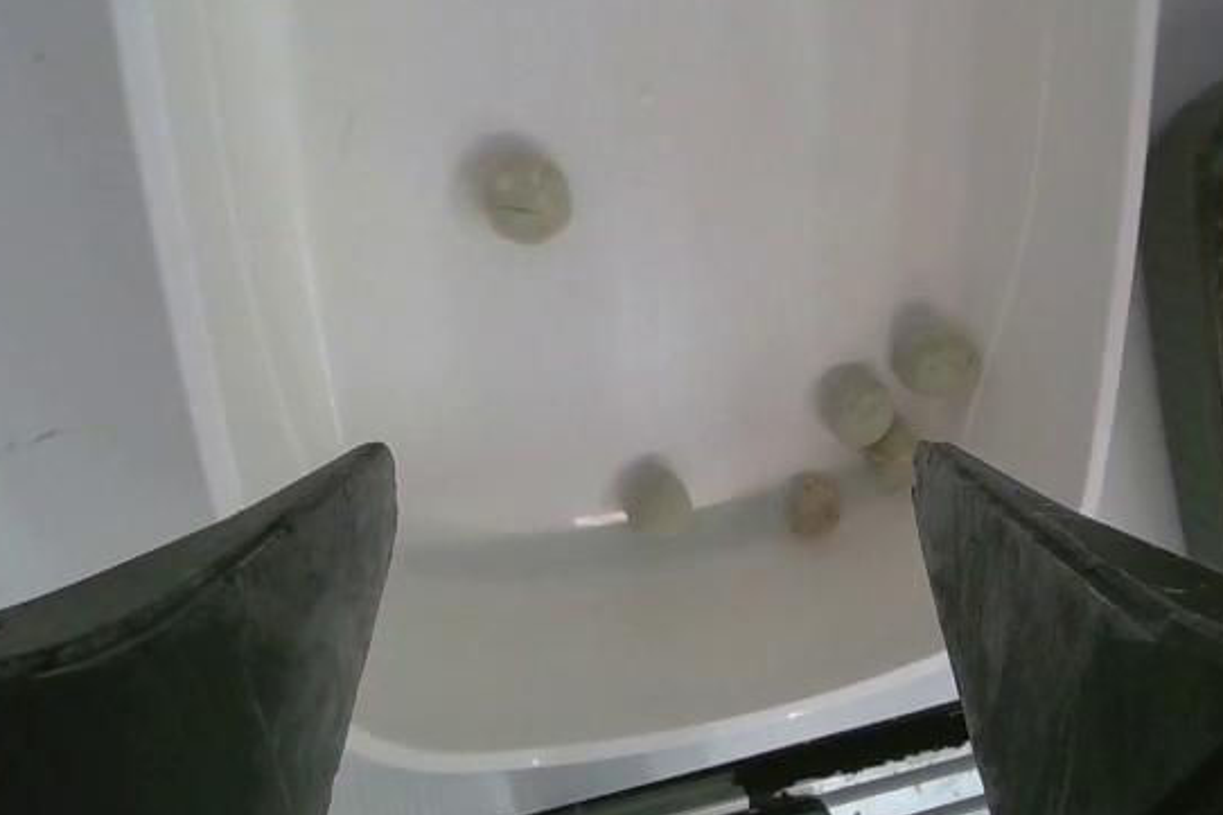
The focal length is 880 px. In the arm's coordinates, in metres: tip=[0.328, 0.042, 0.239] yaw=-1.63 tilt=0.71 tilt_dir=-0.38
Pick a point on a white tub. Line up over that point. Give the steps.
White tub: pixel (826, 57)
Where the gripper would land: (518, 289)
Error right in the image ≈ 0.135 m
Error up in the image ≈ 0.094 m
Image right, in the arm's axes = (cos(yaw), sin(yaw)) = (cos(-1.63), sin(-1.63)) = (-0.059, -0.998)
Image up, in the arm's axes = (-sin(yaw), cos(yaw)) = (0.998, -0.059)
Move = error right * image right + error up * image up = 0.135 * (-0.059, -0.998) + 0.094 * (0.998, -0.059) = (0.086, -0.140) m
New position = tip + move = (0.328, 0.042) + (0.086, -0.140) = (0.414, -0.098) m
Distance to move = sqrt(0.086^2 + (-0.140)^2) = 0.164 m
Lined up to begin with (within 0.02 m)? 0.164 >= 0.02, so no
